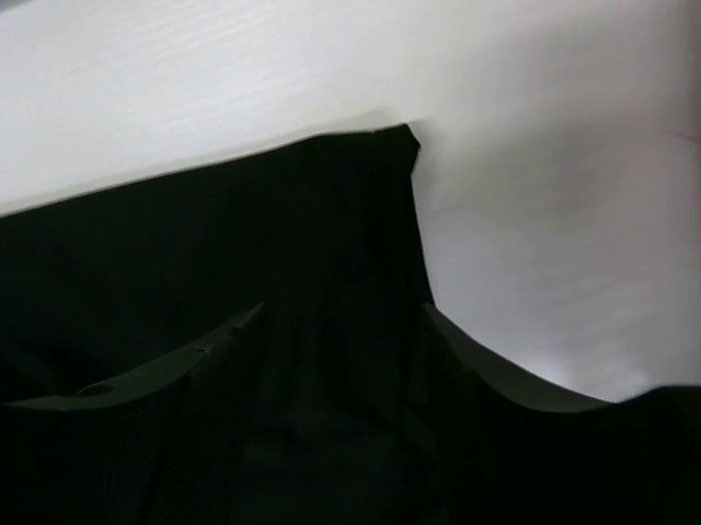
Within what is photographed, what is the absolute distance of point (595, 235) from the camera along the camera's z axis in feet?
0.607

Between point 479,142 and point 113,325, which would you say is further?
point 113,325

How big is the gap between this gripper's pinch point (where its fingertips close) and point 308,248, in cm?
5.9

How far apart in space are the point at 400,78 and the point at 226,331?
0.130m

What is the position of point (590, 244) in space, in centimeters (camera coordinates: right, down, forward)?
(10.0, -0.6, 18.6)

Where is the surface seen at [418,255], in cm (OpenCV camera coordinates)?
(2.6, -0.2, 19.5)

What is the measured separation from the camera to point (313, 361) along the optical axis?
0.683ft

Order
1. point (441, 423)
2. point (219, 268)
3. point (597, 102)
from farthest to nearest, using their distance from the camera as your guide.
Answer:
1. point (219, 268)
2. point (597, 102)
3. point (441, 423)

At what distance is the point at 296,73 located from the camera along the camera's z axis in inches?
7.39

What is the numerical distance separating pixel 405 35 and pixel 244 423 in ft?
0.531

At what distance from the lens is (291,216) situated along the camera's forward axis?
0.198 m

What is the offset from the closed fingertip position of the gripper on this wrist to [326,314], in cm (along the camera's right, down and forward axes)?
(-1.0, 0.7, 5.5)

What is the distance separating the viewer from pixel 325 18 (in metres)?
0.183

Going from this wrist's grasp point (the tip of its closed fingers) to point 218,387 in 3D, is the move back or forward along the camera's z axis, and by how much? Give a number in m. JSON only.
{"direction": "back", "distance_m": 0.049}

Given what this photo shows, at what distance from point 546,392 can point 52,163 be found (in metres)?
0.236

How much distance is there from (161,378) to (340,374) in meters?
0.132

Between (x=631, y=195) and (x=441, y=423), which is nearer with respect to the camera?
(x=441, y=423)

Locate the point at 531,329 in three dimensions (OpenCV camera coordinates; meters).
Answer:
(0.078, 0.032, 0.195)

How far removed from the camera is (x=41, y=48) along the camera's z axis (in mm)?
198

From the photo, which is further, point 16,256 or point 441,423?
point 16,256

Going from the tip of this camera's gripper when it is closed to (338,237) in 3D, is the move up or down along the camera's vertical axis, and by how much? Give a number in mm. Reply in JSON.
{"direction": "up", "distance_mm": 29}

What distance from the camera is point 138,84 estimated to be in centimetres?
19.6

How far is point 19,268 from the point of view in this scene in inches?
8.57

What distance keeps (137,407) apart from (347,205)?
0.462ft

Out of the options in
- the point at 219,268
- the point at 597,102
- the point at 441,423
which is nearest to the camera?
the point at 441,423

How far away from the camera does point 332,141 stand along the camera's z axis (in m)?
0.191

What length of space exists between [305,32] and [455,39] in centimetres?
6.4
